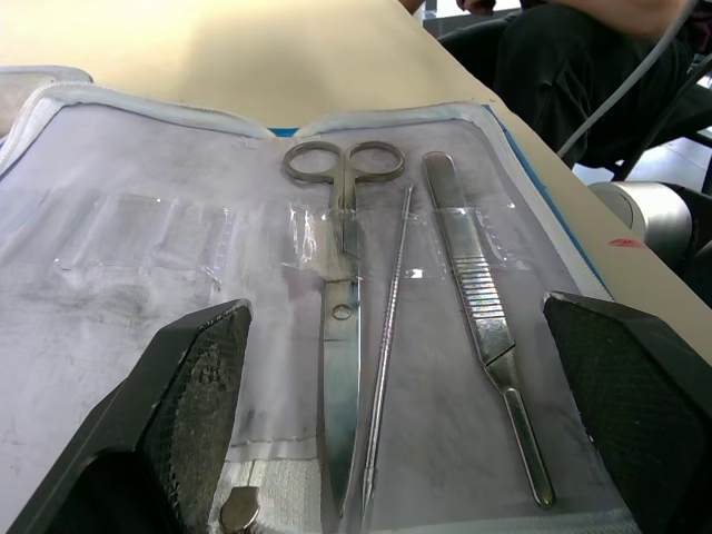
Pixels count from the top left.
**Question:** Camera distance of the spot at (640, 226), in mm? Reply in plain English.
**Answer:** Close to 290 mm.

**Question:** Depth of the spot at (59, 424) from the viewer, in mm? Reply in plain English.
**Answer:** About 83 mm from the camera.

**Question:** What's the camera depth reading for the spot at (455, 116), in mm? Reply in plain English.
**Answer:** I'd say 176 mm.

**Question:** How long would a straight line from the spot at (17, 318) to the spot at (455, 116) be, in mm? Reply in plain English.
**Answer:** Approximately 158 mm.

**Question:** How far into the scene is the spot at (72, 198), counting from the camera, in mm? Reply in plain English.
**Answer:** About 135 mm from the camera.

